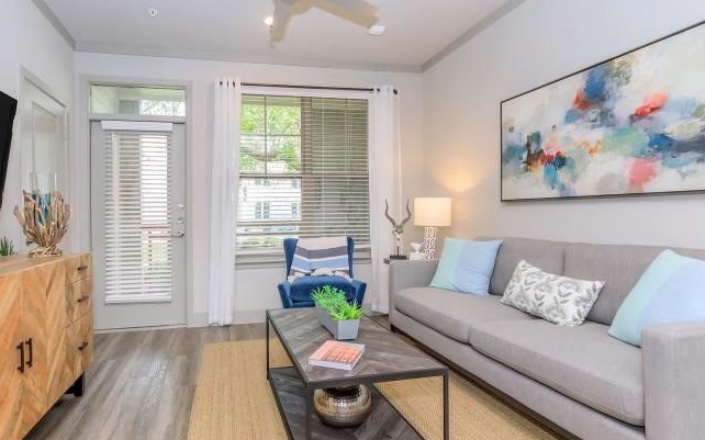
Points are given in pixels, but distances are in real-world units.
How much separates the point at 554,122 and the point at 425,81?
2138mm

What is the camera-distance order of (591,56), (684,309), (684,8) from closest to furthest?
(684,309) < (684,8) < (591,56)

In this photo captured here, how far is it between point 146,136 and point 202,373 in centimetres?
248

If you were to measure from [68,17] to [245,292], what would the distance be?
291cm

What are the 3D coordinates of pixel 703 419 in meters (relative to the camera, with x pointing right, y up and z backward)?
(1.16, -0.67, -1.49)

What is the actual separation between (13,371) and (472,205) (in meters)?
3.65

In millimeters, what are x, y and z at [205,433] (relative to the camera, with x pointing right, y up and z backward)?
(-738, -1076, -2043)

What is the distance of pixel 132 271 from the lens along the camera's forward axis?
4038mm

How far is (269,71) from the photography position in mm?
4531

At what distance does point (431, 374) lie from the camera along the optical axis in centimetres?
170

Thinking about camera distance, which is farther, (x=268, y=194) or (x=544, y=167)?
(x=268, y=194)

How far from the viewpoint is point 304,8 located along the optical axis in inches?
138

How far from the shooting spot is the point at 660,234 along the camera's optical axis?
249 centimetres

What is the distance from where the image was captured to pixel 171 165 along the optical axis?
4.18m

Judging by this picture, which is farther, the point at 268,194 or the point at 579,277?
the point at 268,194

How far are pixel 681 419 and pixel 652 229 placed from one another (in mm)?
1368

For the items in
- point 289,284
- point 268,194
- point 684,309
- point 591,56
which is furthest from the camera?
point 268,194

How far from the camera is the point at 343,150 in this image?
15.7ft

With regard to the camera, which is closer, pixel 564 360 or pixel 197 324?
pixel 564 360

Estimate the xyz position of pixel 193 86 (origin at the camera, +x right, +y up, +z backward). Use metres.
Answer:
(-1.61, 1.35, -4.27)

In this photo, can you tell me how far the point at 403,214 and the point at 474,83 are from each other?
1.55 m

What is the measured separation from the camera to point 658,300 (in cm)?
194

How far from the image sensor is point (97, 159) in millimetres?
3984
